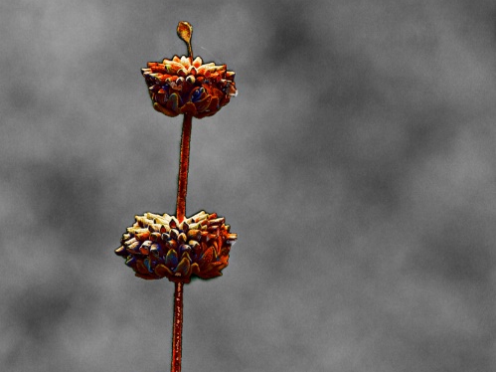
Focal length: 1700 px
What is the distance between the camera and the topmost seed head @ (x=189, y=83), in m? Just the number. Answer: 0.454
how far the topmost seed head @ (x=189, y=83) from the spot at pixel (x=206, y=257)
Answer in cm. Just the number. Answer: 4.8
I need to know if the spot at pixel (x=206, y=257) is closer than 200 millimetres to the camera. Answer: No.
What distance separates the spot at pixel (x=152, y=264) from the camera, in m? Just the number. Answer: 0.454
